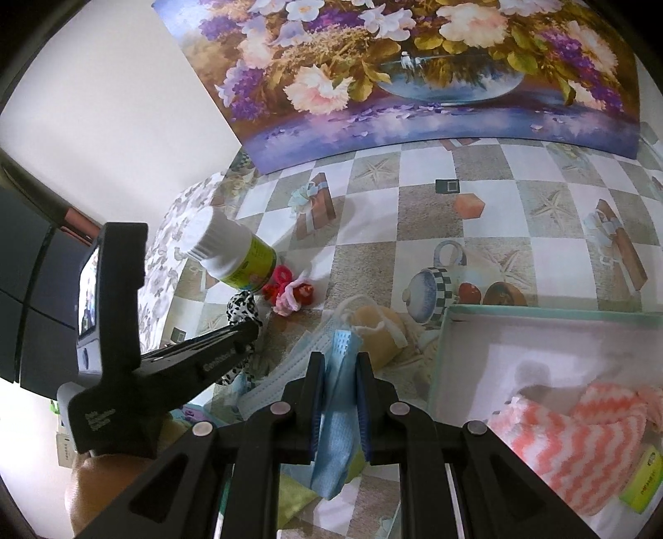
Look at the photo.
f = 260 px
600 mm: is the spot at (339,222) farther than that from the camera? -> No
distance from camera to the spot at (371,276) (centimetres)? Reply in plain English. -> Seen from the camera, the spot at (371,276) lies at a depth of 21.9 cm.
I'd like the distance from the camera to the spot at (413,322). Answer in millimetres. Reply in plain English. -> From the viewpoint of this photo, the spot at (413,322) is 189 mm away.
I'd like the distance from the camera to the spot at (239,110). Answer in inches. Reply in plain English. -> Seen from the camera, the spot at (239,110) lies at a depth of 10.7 in.
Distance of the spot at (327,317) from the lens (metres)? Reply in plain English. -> The distance between the lens and the spot at (327,317) is 0.223 m.
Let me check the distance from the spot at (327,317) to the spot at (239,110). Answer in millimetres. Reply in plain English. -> The direct distance between the spot at (327,317) and the spot at (239,110) works out to 309 mm.
